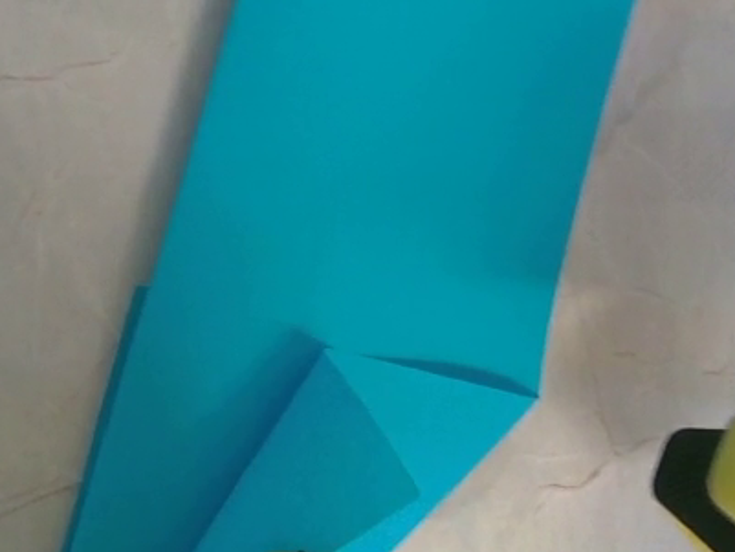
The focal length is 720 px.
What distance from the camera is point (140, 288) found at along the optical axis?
0.321 feet

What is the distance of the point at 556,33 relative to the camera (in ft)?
0.515

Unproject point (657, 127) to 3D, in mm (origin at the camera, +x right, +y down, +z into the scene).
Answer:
(72, -37, 190)

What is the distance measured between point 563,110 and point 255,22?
80 millimetres

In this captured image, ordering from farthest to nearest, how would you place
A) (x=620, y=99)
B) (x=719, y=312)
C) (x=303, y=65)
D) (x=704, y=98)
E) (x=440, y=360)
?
(x=719, y=312), (x=704, y=98), (x=620, y=99), (x=440, y=360), (x=303, y=65)

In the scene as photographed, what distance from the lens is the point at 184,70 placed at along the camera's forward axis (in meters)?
0.100

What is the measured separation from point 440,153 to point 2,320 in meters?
0.082

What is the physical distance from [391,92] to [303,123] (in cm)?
2.0

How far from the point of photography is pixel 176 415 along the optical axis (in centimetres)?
10.2

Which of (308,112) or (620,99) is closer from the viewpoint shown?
(308,112)

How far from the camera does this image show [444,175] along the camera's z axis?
0.451 ft

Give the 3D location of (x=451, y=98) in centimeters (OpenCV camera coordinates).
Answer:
(1.5, -3.3, 13.7)

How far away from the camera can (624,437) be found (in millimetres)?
195

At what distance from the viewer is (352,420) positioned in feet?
0.377

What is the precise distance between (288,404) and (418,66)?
2.48 inches

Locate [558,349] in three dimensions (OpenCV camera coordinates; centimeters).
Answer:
(4.4, 1.7, 17.0)

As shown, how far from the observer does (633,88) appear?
180 millimetres

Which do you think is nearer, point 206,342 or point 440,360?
point 206,342

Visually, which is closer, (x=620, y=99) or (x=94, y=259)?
(x=94, y=259)

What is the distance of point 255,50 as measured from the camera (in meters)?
0.107

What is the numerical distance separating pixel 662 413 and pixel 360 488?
0.430ft

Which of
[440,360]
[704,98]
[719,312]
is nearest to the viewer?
[440,360]

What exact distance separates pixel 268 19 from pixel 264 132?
0.054 feet
